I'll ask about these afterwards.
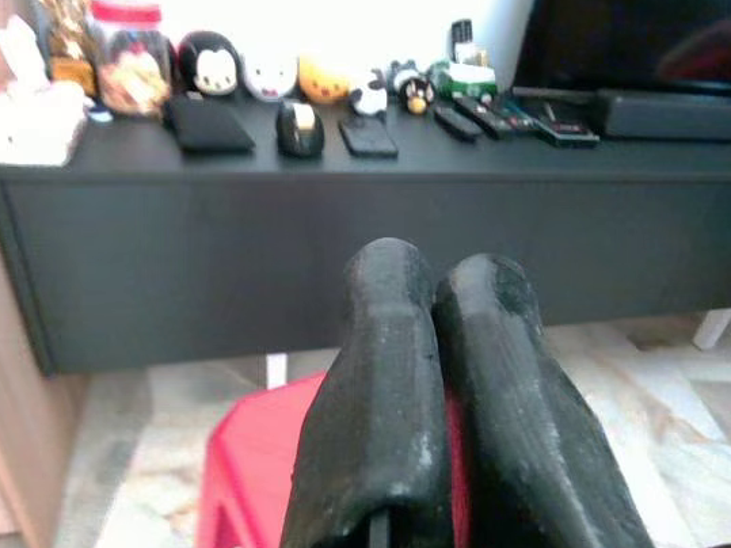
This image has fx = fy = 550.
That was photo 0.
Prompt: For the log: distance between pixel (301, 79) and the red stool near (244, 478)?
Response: 74 cm

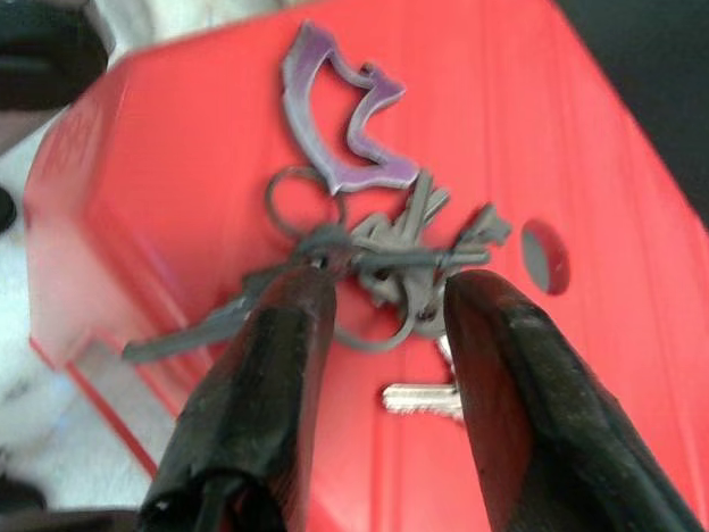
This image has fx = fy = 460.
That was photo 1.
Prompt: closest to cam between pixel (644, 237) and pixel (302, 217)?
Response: pixel (302, 217)

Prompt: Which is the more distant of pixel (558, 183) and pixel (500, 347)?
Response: pixel (558, 183)

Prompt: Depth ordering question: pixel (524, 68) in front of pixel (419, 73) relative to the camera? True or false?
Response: false

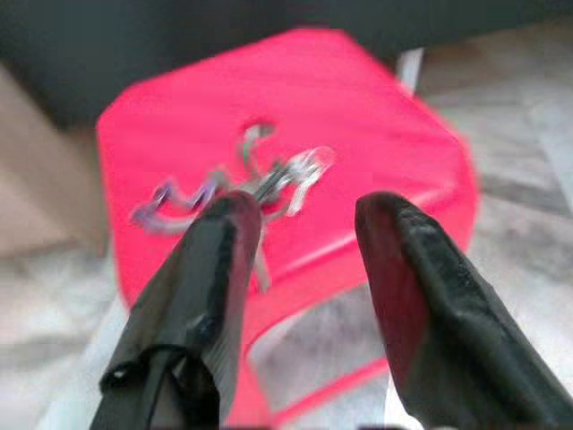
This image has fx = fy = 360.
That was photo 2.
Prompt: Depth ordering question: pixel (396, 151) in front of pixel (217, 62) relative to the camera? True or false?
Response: true

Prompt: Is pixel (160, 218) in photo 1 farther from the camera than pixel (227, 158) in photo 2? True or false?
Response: false

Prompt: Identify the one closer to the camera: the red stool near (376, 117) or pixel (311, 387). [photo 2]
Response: the red stool near (376, 117)

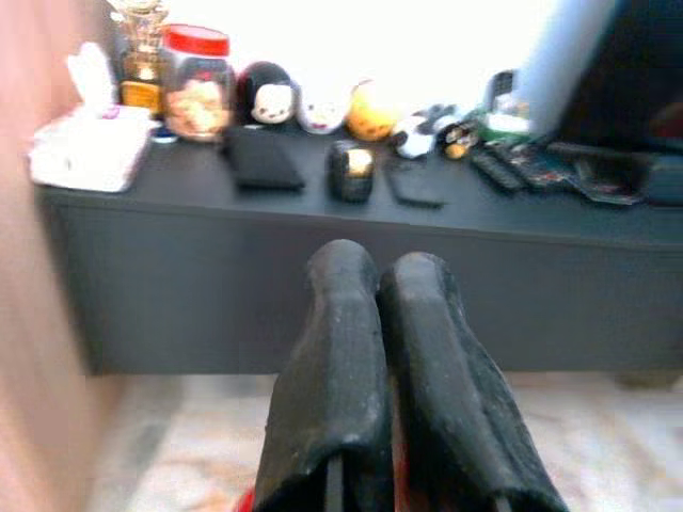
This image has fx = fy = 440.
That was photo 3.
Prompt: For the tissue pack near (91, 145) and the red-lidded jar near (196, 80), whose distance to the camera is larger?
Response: the red-lidded jar

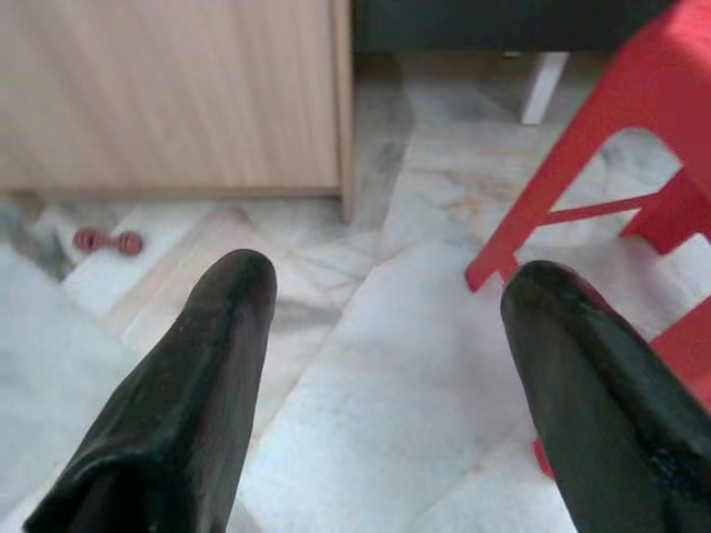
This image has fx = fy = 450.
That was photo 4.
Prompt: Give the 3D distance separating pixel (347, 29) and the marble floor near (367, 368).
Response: 45 cm

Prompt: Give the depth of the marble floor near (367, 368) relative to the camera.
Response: 66 cm

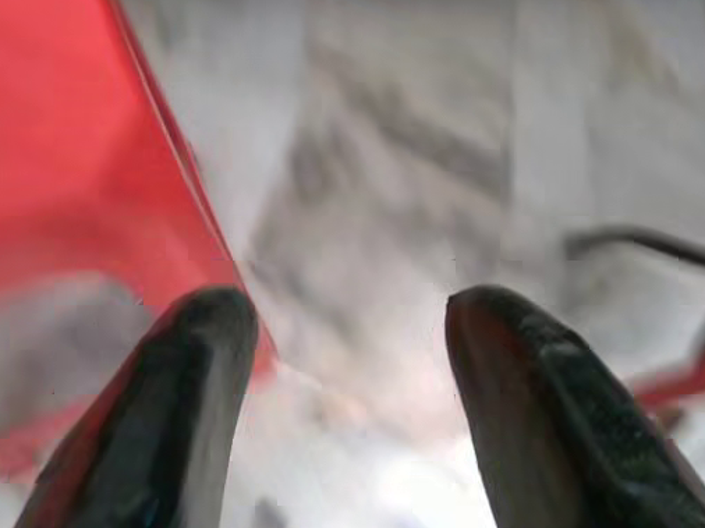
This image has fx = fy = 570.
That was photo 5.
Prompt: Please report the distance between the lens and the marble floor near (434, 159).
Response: 81 cm

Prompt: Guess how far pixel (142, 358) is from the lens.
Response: 7 cm

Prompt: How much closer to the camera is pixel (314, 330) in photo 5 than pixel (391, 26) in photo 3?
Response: 16 cm

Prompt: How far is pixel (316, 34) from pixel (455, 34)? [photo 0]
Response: 29 cm

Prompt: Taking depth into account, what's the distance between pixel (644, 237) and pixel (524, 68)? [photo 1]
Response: 10 cm

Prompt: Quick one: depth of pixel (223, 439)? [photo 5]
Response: 7 cm

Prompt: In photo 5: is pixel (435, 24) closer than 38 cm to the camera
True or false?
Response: false

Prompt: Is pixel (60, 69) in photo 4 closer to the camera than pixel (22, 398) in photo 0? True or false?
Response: true

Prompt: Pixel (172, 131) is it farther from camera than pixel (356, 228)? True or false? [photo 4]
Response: false

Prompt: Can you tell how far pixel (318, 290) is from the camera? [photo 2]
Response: 26 cm

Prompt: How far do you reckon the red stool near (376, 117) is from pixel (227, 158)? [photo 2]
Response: 12 cm

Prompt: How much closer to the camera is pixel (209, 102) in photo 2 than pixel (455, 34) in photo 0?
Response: 78 cm

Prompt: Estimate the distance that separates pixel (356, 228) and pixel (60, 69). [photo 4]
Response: 48 cm

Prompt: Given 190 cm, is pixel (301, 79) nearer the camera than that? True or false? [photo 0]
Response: true

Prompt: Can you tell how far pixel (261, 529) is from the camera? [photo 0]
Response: 49 cm

